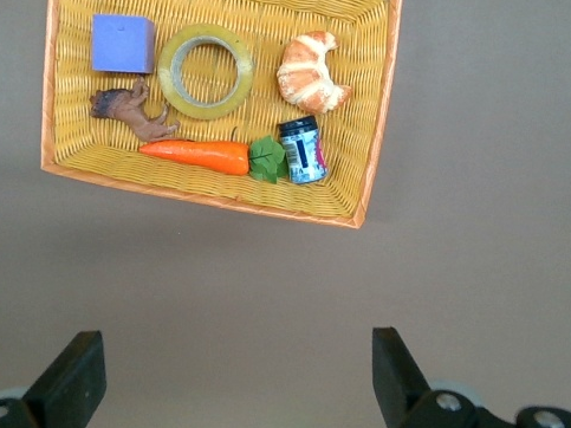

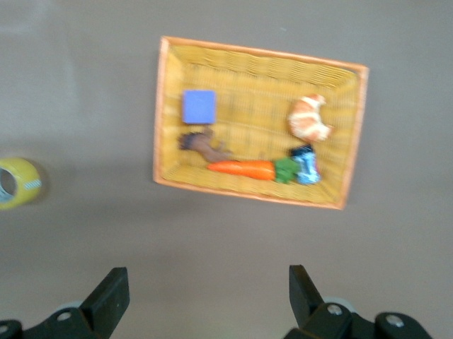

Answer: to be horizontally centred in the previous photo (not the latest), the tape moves right.
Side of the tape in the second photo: left.
